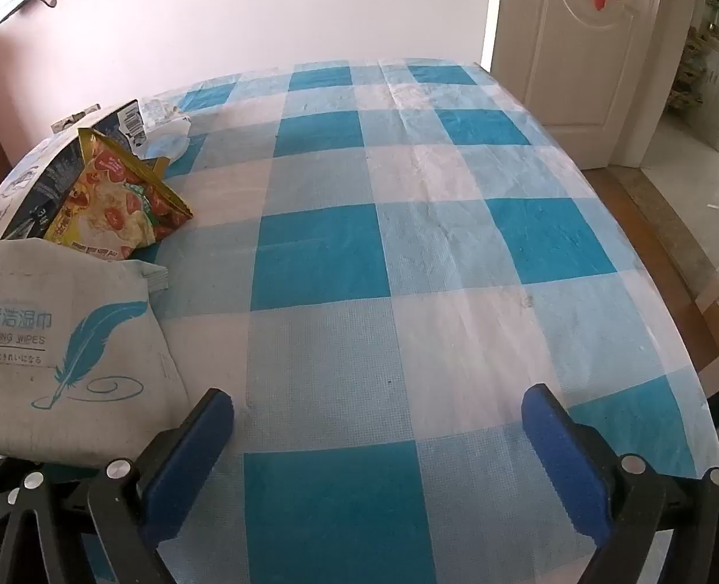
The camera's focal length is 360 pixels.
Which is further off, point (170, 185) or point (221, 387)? point (170, 185)
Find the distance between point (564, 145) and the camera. 108.1 centimetres
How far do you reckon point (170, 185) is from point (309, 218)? 10.7 centimetres
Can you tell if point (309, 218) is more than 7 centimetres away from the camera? yes
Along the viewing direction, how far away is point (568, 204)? 17.4 centimetres
